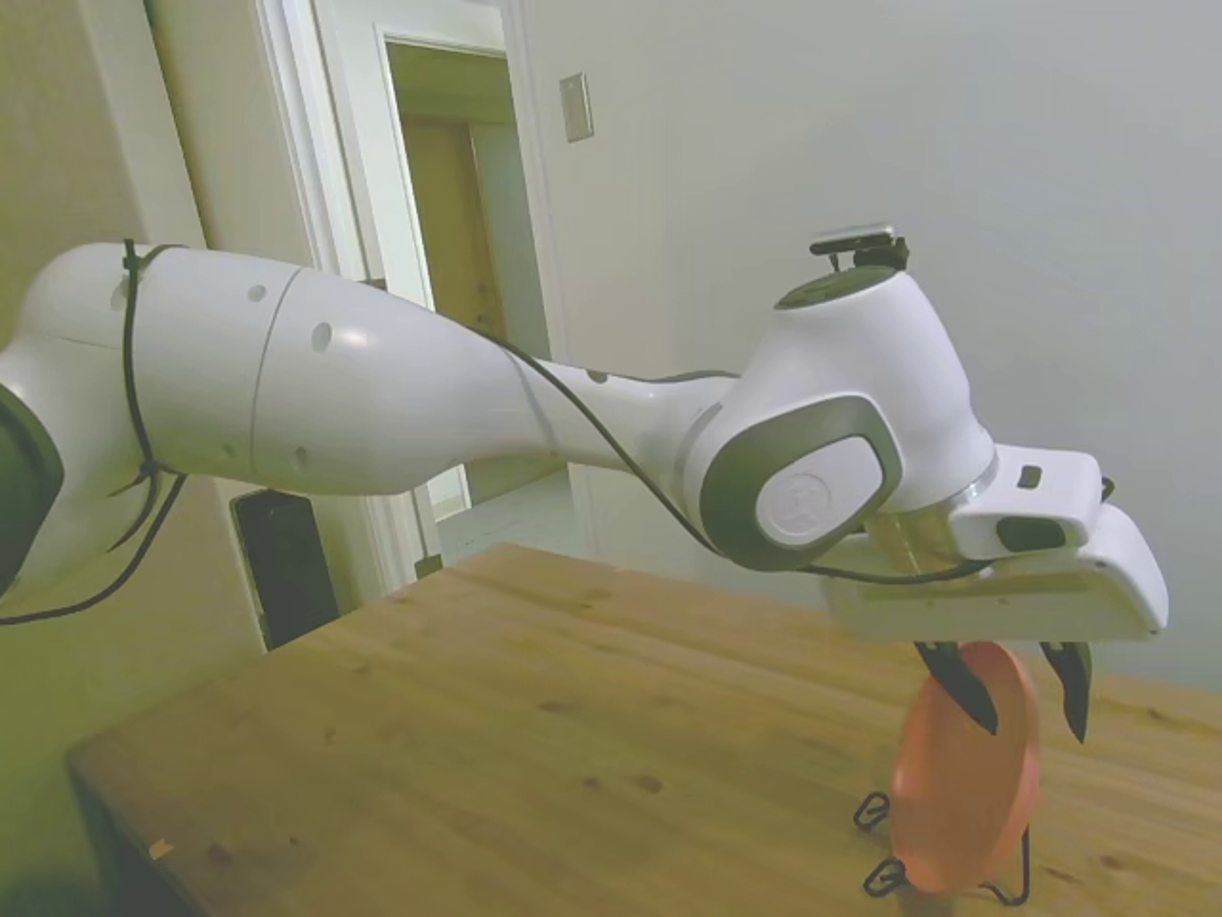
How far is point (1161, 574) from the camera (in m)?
0.414
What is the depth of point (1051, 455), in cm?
43.0
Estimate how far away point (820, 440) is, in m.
0.375
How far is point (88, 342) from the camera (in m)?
0.312
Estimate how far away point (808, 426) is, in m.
0.378
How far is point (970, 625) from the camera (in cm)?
47.4
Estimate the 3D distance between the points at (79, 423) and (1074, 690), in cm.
55.9
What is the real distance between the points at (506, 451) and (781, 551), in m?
0.179
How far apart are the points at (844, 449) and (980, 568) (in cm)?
13.5
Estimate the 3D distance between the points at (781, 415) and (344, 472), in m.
0.216
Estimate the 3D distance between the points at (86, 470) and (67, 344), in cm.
5.4
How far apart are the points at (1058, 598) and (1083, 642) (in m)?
0.041
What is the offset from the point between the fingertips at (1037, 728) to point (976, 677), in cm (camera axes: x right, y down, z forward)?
-3.7, -3.2, 1.1
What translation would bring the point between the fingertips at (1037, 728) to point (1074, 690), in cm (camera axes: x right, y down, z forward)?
-0.4, -4.1, -4.7
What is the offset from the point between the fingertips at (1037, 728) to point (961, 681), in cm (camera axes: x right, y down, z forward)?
-5.3, -3.3, -0.1
